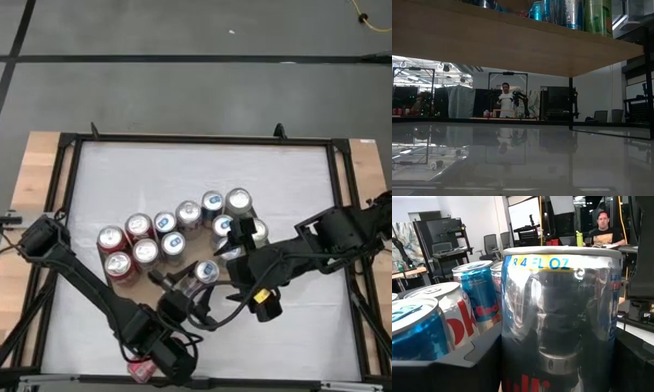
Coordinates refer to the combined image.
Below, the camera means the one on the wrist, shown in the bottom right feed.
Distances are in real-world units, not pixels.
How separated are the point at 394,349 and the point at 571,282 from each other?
8.9 centimetres

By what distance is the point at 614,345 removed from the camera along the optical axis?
76 millimetres

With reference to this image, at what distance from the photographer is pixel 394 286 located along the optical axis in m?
2.910

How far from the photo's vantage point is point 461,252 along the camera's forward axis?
10.844 ft

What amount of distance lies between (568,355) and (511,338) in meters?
0.025

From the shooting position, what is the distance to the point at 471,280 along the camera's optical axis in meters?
0.216

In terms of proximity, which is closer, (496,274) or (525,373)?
(525,373)

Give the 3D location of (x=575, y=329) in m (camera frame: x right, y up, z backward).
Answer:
(0.020, -0.013, -0.066)

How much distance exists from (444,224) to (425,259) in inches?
27.59

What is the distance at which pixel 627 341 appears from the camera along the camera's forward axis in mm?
72

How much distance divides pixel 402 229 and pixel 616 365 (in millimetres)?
3899

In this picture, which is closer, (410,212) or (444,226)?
(444,226)

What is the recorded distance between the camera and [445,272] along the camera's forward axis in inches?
130.63

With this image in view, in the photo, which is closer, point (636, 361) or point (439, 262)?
point (636, 361)

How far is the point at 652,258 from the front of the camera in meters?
0.398

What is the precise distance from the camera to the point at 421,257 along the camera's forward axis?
3.310 metres

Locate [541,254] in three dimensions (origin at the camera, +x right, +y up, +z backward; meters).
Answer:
(0.007, 0.015, -0.067)
